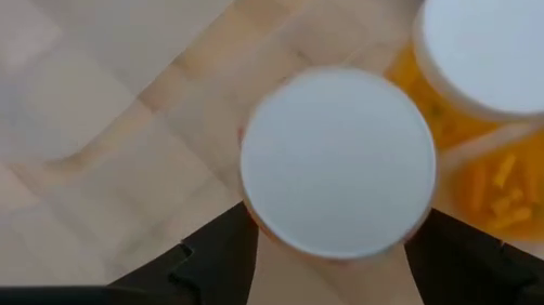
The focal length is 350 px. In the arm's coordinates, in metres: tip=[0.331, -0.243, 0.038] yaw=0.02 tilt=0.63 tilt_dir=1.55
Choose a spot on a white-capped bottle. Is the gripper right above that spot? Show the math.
White-capped bottle: at (338, 161)
Where the gripper would land: (335, 212)
Error right in the image ≈ -0.004 m
Error up in the image ≈ 0.005 m
Image right, in the arm's axes = (cos(yaw), sin(yaw)) = (cos(0.02), sin(0.02)) = (1.000, 0.020)
Image up, in the arm's axes = (-sin(yaw), cos(yaw)) = (-0.020, 1.000)
Move = error right * image right + error up * image up = -0.004 * (1.000, 0.020) + 0.005 * (-0.020, 1.000) = (-0.004, 0.005) m
Goal = tip + move = (0.331, -0.243) + (-0.004, 0.005) = (0.327, -0.238) m
Length of the move = sqrt((-0.004)^2 + 0.005^2) = 0.006 m
Lined up (within 0.02 m)? 0.006 < 0.02, so yes
